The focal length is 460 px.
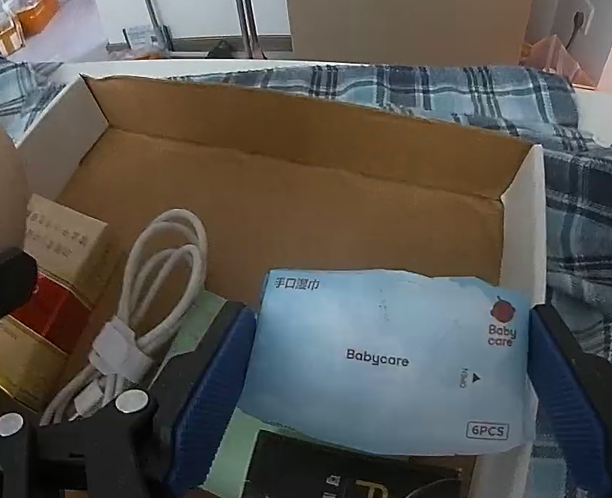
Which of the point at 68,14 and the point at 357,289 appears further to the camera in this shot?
the point at 68,14

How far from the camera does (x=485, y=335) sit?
0.343 ft

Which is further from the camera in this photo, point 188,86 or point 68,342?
point 188,86

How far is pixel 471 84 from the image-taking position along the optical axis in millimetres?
256

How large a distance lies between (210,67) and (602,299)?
277mm

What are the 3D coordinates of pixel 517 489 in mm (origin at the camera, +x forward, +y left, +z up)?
(104, -54, -68)

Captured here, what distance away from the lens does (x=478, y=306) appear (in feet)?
0.352

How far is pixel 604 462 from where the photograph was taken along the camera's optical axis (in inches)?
2.36

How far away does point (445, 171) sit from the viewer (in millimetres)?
195

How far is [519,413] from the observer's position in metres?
0.100

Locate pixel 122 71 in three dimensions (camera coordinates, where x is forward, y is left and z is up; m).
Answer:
(0.308, 0.143, 0.126)

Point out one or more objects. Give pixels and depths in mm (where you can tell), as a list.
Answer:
- red-gold carton (42, 326): 167 mm
- white coiled cable (139, 311)
- blue Babycare wipes pack (386, 356): 108 mm

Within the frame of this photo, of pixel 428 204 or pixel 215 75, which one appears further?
pixel 215 75

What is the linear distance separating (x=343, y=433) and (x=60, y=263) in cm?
14.2

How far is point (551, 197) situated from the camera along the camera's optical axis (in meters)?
0.189

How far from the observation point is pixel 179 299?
0.186 m

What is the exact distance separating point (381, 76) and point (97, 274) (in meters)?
0.196

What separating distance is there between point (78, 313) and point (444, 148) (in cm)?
17.5
